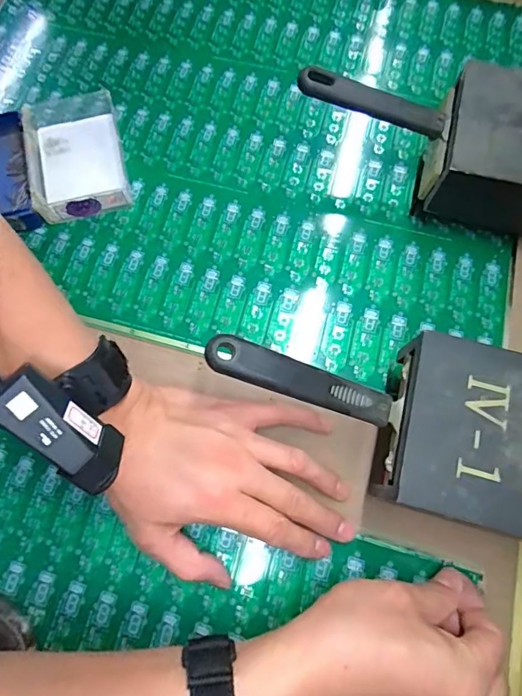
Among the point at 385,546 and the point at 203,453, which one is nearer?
the point at 203,453

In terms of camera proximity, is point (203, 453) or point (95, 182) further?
point (95, 182)

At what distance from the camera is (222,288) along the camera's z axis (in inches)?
15.16

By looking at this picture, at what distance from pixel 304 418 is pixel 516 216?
224 mm

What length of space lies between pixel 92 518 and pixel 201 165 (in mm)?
309

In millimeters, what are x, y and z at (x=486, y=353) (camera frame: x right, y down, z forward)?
(136, 2, 292)

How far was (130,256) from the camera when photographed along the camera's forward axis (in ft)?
1.28

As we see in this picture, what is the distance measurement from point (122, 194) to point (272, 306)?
15.9 cm

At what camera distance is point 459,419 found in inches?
11.10

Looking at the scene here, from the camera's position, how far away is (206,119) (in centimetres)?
43.0

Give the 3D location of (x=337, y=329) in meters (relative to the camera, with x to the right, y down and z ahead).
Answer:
(0.061, -0.016, 0.379)

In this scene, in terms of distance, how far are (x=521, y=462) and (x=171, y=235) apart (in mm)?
303

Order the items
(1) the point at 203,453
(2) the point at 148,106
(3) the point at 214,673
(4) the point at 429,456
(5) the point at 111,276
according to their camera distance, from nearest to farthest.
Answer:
1. (3) the point at 214,673
2. (4) the point at 429,456
3. (1) the point at 203,453
4. (5) the point at 111,276
5. (2) the point at 148,106

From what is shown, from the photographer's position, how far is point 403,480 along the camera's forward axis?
27.2cm

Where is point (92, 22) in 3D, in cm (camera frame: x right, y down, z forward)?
(-17.9, -34.6, 46.2)

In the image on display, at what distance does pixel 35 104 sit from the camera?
1.406 feet

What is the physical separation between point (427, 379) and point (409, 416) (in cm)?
2.5

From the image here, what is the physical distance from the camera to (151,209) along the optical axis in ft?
1.33

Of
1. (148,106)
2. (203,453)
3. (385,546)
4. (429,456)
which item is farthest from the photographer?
(148,106)

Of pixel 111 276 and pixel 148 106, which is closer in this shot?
pixel 111 276

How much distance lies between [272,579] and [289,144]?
36.3 centimetres

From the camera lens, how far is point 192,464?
300mm

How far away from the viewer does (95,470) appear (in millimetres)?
250
